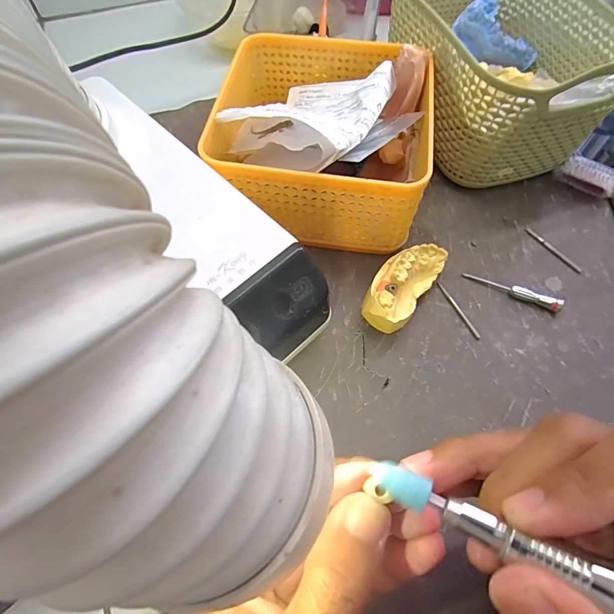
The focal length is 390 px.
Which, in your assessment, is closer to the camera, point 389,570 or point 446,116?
point 389,570

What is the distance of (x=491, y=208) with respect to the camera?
11.00 inches

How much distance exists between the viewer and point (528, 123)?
226mm

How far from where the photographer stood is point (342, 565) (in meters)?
0.113

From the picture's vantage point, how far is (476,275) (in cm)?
25.2

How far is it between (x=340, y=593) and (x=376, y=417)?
108 mm

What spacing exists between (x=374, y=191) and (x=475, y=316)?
100 millimetres

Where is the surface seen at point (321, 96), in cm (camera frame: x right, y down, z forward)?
(1.0, -14.9, 27.5)

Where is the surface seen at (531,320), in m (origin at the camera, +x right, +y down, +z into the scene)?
(0.138, 0.008, 0.238)

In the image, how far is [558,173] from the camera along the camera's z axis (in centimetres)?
29.0

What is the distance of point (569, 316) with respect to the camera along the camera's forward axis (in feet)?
0.783

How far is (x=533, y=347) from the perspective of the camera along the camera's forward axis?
23.0cm

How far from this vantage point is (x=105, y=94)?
0.230 m

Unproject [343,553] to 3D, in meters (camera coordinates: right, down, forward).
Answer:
(0.011, 0.073, 0.115)

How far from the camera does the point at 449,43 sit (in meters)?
0.237

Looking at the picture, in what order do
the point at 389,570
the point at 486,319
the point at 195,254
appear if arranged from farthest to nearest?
the point at 486,319 > the point at 195,254 > the point at 389,570

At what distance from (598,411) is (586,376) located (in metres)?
0.020

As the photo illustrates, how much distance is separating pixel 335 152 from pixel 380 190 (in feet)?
0.103

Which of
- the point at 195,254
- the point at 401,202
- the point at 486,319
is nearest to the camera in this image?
the point at 195,254

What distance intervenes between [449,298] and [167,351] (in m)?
0.218

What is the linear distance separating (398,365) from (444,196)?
0.139m

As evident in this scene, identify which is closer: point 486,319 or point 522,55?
point 486,319
